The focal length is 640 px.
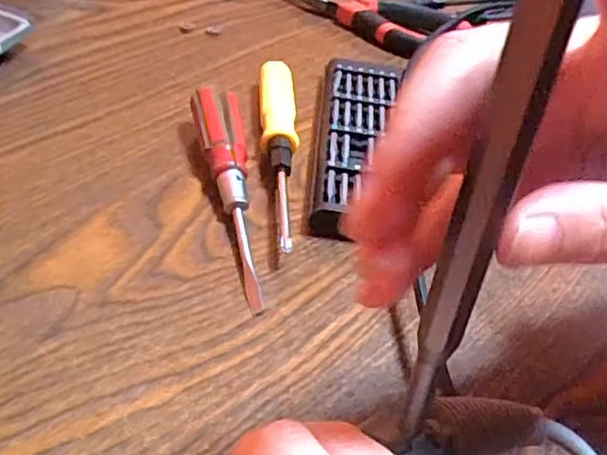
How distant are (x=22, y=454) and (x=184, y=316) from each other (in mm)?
77

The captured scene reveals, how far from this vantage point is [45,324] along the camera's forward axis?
0.828 ft

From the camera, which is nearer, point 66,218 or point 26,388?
point 26,388

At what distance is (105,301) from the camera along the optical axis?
0.265m

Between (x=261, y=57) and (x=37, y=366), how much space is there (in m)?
0.265

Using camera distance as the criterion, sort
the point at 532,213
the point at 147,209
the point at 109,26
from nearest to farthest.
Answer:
the point at 532,213
the point at 147,209
the point at 109,26

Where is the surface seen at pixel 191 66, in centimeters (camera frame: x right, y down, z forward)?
(-7.1, -10.4, 41.2)

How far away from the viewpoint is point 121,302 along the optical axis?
0.266 m

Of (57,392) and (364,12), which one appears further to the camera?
(364,12)

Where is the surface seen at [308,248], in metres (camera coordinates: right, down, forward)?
(0.003, 0.010, 0.302)

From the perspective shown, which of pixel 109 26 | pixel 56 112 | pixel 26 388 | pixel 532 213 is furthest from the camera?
pixel 109 26

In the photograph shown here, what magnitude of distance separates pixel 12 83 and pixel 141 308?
0.184 metres

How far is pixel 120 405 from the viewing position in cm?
23.1

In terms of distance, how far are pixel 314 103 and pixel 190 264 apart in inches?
6.09

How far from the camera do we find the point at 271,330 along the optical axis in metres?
0.265

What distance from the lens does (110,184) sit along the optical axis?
1.046ft

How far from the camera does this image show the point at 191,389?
0.240 m

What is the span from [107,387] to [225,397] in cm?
4.3

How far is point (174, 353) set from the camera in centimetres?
25.0

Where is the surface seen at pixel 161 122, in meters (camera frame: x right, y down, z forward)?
(-0.080, -0.059, 0.362)

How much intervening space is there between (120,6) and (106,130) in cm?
14.5

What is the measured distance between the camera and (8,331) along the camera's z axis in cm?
24.8

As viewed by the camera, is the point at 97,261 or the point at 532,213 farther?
the point at 97,261
